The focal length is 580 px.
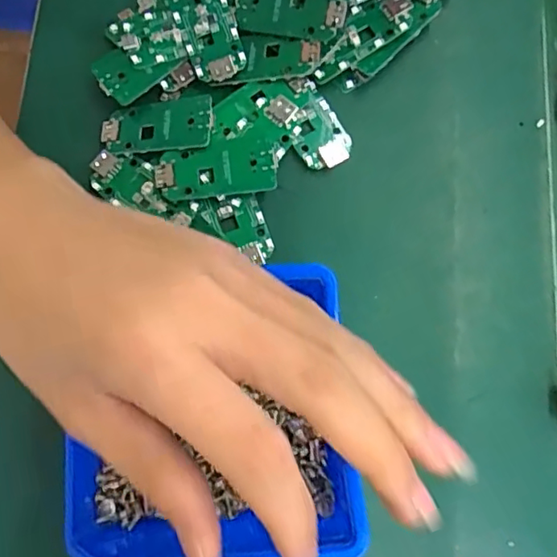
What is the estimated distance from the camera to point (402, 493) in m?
0.177

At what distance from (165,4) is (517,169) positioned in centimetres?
21.4

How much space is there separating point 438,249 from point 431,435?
13.6cm

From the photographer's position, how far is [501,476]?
287 millimetres

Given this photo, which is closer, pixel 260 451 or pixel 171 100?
pixel 260 451

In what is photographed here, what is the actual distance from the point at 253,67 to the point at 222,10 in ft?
0.125

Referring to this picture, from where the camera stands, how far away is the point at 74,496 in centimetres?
25.3

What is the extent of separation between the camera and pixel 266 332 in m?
0.166

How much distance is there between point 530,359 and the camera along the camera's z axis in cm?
29.6

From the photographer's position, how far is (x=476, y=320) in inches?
11.78

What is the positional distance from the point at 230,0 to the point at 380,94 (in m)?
0.100

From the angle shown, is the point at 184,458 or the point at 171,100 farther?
the point at 171,100

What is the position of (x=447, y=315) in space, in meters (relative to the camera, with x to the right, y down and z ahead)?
(0.085, 0.018, 0.299)

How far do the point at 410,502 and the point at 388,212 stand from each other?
6.38 inches

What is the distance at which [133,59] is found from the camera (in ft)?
1.001

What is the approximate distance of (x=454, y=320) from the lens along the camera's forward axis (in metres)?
0.299

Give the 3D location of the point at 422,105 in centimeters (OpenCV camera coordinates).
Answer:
(7.9, -9.5, 31.3)

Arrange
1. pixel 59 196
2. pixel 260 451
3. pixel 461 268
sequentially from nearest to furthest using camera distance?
pixel 260 451
pixel 59 196
pixel 461 268

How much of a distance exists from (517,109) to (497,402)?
0.503ft

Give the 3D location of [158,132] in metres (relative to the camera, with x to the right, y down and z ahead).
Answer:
(-0.065, -0.079, 0.303)

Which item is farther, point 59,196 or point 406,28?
point 406,28

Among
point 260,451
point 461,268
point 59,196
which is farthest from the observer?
point 461,268

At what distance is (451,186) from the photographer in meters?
0.306
